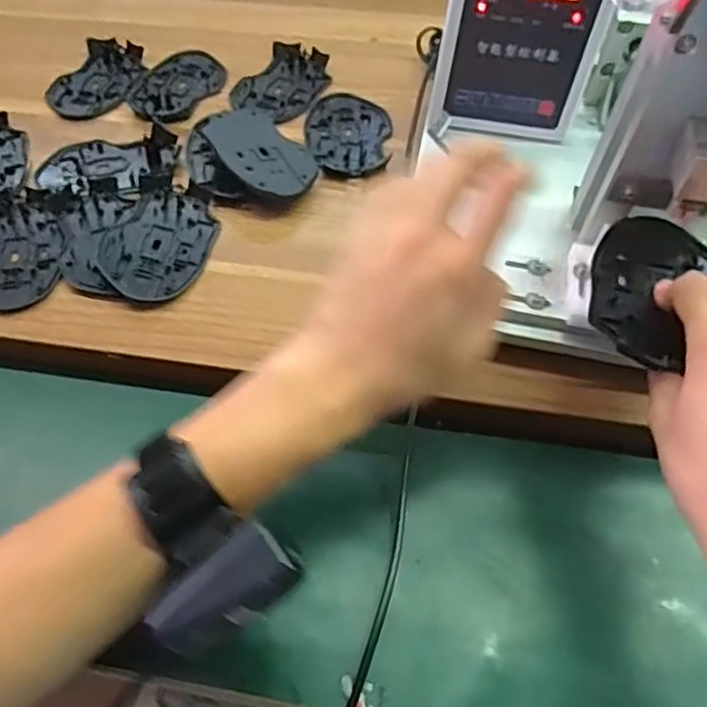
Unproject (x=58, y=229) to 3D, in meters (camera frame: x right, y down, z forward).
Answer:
(-0.225, -0.094, 0.477)

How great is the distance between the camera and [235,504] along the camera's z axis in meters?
0.303

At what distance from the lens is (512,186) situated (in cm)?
31.3

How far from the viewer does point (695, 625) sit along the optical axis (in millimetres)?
370

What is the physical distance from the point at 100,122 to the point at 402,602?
0.472m

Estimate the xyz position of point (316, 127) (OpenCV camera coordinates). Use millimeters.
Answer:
(-34, -196, 574)

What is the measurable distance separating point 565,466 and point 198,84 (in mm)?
463

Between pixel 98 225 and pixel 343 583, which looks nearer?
pixel 343 583

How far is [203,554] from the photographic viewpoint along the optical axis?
28.9 centimetres

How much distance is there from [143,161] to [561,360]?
0.360 m

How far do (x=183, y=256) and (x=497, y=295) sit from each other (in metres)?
0.238

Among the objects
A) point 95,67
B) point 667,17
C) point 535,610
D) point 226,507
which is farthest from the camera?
point 95,67

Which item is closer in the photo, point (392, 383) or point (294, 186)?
point (392, 383)

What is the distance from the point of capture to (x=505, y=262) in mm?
444

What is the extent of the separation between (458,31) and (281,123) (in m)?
0.163

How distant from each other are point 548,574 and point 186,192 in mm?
367

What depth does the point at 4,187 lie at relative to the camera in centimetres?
50.2

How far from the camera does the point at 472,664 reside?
0.350 meters

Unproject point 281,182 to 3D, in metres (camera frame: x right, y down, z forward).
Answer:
(-0.056, -0.130, 0.499)

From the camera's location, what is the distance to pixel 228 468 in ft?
0.989

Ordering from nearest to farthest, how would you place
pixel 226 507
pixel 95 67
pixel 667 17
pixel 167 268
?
1. pixel 226 507
2. pixel 667 17
3. pixel 167 268
4. pixel 95 67

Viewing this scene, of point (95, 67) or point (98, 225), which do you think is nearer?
point (98, 225)

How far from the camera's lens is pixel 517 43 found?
48.5 cm
